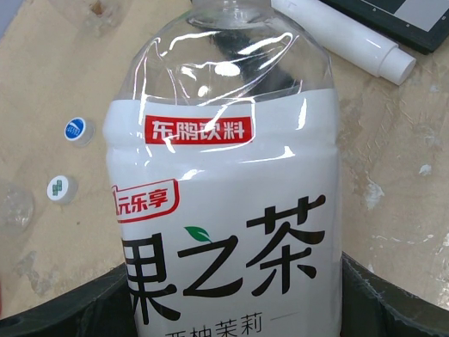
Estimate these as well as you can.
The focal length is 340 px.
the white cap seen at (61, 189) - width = 3cm
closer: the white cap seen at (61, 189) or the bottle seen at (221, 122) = The bottle
